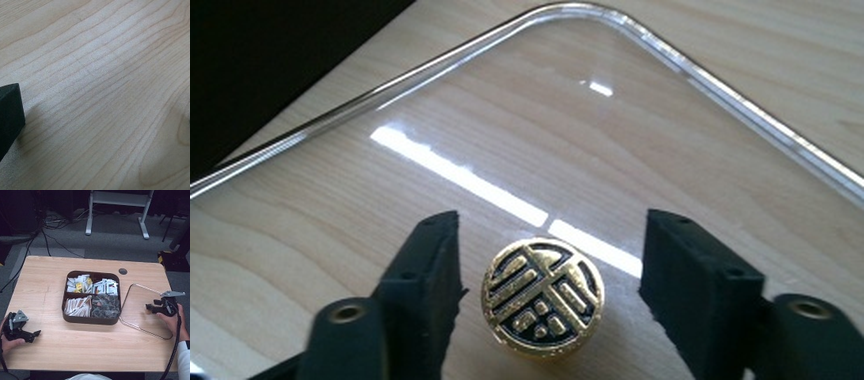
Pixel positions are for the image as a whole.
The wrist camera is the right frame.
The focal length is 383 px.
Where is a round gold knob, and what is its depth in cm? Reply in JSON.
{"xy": [543, 296], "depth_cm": 11.4}
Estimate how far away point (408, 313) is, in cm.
6.8
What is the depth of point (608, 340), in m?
0.12
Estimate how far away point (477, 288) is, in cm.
13.3
